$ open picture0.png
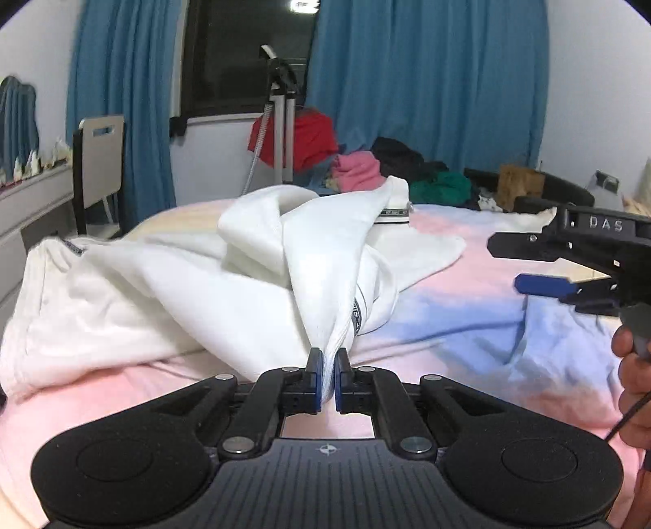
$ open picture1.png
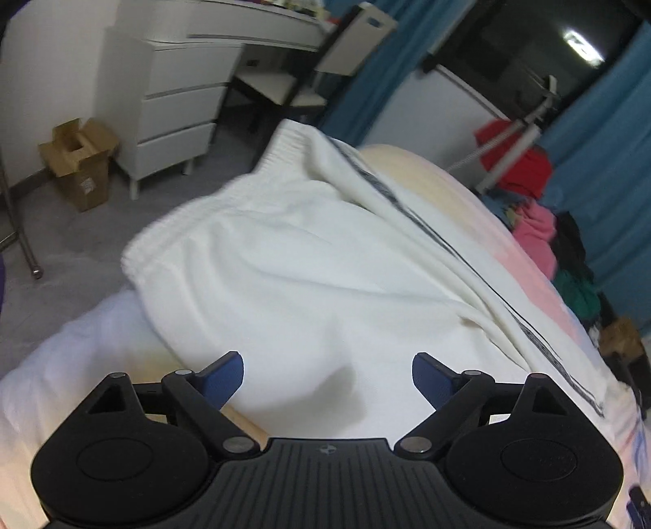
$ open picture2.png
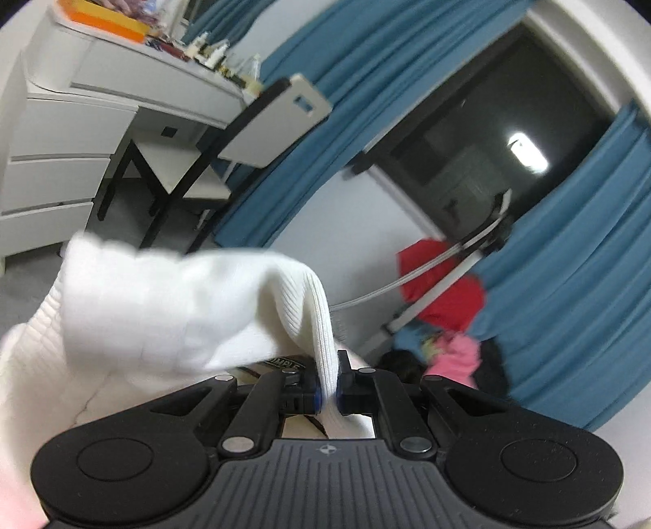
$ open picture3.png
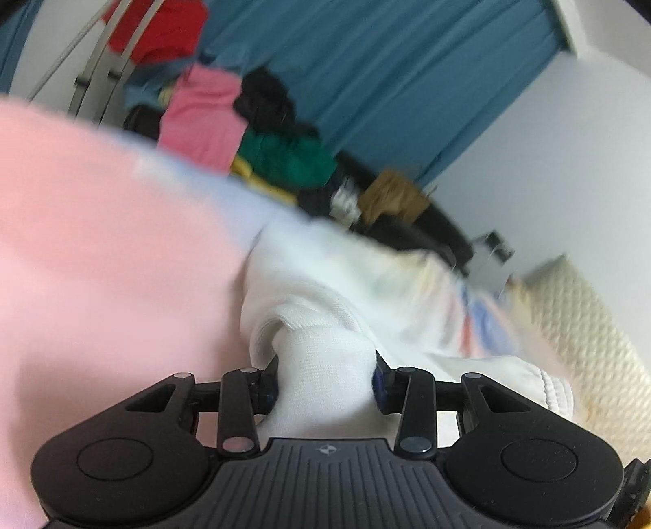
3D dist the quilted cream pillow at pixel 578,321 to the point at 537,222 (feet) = 1.8
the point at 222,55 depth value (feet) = 3.2
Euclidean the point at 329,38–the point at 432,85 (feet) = 2.1
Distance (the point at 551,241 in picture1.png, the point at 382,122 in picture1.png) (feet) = 4.0
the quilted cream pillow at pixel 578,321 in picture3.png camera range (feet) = 3.5
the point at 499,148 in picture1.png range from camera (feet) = 3.8
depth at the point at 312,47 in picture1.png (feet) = 3.6
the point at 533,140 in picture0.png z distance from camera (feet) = 5.4
